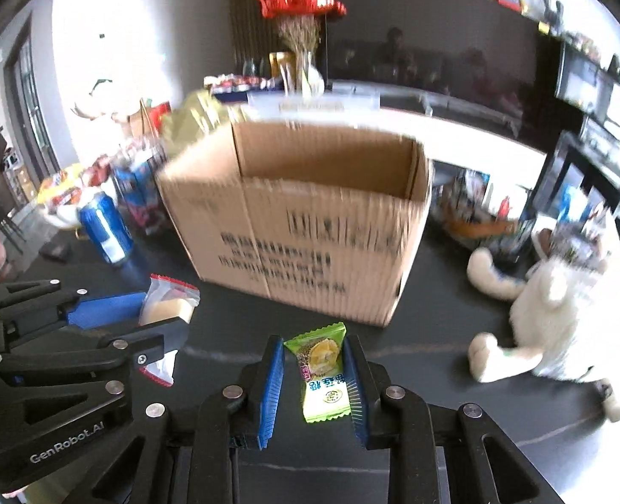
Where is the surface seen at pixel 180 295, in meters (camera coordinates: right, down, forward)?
(-0.077, 0.025, 0.141)

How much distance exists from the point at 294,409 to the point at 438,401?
0.137 meters

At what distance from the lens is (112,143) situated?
167.7cm

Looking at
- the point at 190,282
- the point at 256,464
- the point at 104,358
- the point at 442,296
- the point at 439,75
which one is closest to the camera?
the point at 104,358

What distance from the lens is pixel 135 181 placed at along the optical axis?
0.315 m

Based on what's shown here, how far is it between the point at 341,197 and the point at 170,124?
16.44 inches

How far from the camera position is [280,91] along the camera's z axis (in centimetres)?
124.0

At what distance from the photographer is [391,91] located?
4.067 feet

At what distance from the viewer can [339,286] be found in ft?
0.761

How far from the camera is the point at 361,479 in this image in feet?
0.502

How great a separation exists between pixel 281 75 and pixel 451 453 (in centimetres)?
162.8

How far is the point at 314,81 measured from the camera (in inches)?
48.94

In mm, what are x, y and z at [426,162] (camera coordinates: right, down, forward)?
(98, -78, 199)

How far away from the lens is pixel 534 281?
219mm

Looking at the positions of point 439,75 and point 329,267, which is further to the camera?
point 439,75

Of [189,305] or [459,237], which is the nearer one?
[189,305]

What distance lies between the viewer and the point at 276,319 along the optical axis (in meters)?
0.274

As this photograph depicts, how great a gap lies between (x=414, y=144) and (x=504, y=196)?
0.175 meters

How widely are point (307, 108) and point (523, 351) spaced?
41.5 cm

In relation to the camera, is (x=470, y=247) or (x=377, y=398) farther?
(x=470, y=247)

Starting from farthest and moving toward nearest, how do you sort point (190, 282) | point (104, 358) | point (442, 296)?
1. point (190, 282)
2. point (442, 296)
3. point (104, 358)

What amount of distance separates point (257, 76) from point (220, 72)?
4.734ft

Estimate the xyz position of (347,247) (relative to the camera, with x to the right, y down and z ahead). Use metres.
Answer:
(0.028, -0.003, 0.194)
